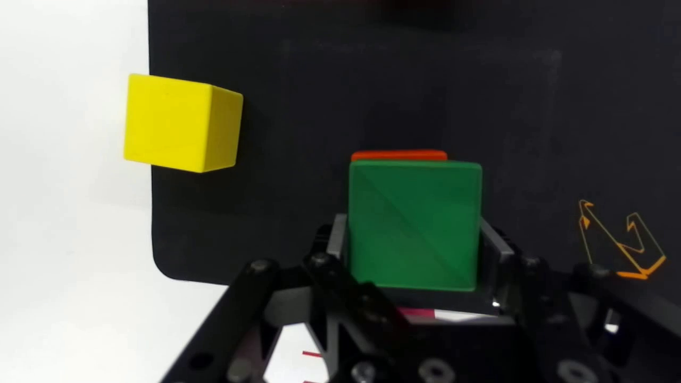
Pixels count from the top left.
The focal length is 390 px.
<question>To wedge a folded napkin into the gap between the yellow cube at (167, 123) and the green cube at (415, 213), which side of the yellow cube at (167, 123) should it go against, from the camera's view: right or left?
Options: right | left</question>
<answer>right</answer>
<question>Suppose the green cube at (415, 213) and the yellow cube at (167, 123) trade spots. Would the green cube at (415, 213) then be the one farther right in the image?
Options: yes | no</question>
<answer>no</answer>
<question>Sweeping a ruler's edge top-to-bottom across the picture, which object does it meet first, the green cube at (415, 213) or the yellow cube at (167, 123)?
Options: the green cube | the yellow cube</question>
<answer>the yellow cube</answer>
